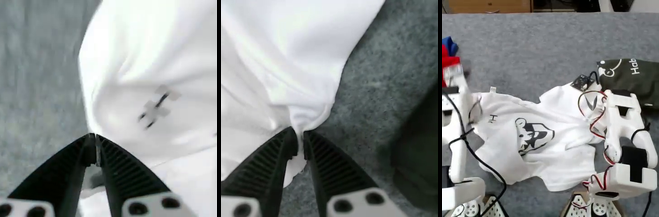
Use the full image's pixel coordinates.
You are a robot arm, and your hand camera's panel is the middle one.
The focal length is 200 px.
**Question:** Tell me how far into the scene pixel (x=351, y=172) sits, measured from the camera. [cm] Digits only.
**Answer:** 8.8

**Question:** depth of pixel (x=435, y=32)
[cm] Digits only.
**Answer:** 10.4

**Question:** Estimate how far from the lens the white shirt near (x=261, y=68) is. [cm] Digits only.
**Answer:** 10.2

**Question:** Range to the dark green shirt near (x=428, y=149)? [cm] Digits only.
**Answer:** 9.5

**Question:** Along the viewing direction, how far away is pixel (x=288, y=78)? [cm] Digits only.
**Answer:** 10.4

**Question:** Tell me: pixel (x=362, y=120) or pixel (x=269, y=159), which is nearer the camera?
**Answer:** pixel (x=269, y=159)

**Question:** What depth would a depth sensor at the camera report for pixel (x=313, y=140)? [cm] Digits only.
**Answer:** 10.8

